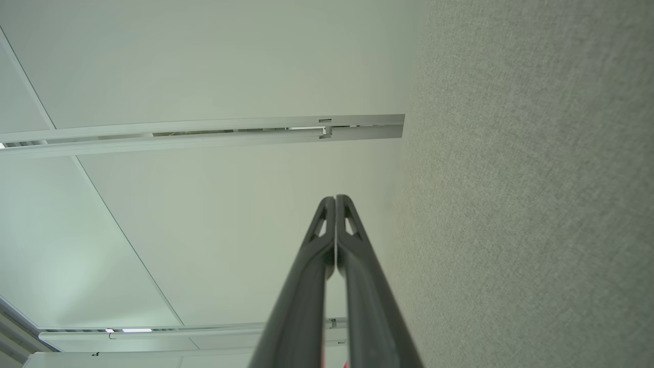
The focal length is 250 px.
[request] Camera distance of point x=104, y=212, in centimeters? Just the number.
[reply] 83.9
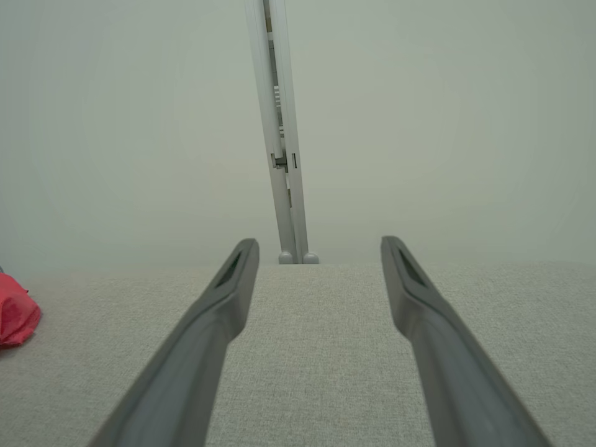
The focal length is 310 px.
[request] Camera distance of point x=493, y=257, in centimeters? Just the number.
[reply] 72.0
